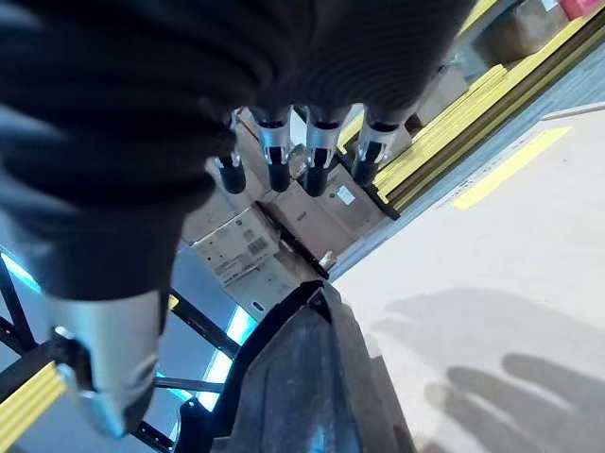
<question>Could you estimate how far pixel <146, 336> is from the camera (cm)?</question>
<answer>Depth: 10.2 centimetres.</answer>
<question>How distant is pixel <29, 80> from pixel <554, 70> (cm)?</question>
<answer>Estimated: 178.1 centimetres.</answer>
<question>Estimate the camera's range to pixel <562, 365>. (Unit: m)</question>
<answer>Looks like 0.134 metres.</answer>
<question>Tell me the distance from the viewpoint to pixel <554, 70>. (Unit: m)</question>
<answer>About 1.223 metres.</answer>
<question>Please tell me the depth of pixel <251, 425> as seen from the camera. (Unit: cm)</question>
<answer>Around 19.6 centimetres.</answer>
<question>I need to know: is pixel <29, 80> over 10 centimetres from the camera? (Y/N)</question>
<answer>N</answer>
